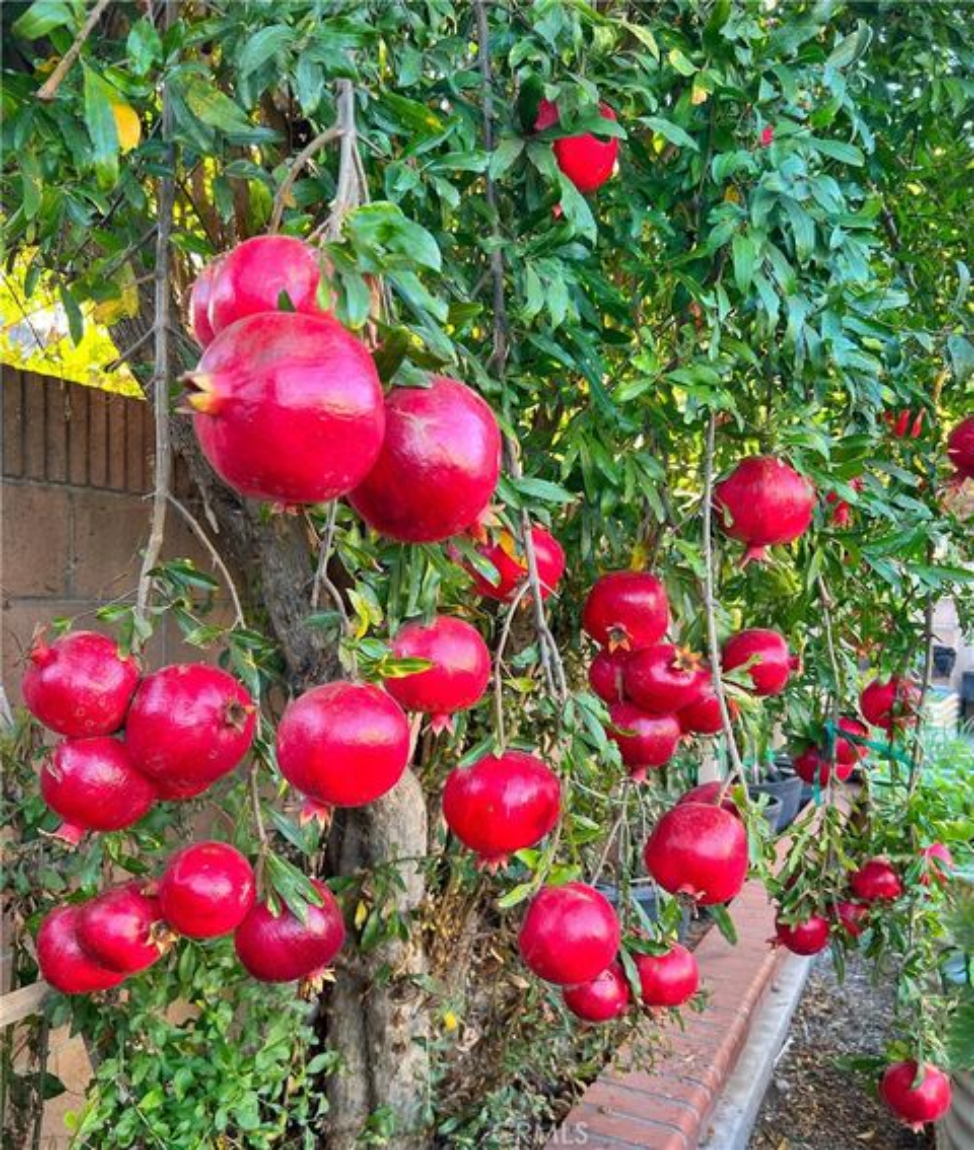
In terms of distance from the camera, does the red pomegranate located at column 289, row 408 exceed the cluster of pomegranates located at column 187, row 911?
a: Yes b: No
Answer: b
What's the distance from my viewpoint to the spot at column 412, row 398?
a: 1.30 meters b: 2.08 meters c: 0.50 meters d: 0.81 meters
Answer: d
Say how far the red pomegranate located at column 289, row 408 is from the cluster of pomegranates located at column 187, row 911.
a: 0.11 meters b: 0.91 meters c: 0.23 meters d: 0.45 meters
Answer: d
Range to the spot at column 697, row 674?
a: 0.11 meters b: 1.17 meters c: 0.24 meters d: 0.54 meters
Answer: b
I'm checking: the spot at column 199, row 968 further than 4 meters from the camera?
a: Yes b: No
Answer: b
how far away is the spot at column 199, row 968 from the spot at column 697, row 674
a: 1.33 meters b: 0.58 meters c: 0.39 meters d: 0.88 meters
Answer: b
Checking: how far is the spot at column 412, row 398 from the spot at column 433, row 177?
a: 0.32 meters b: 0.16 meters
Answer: a
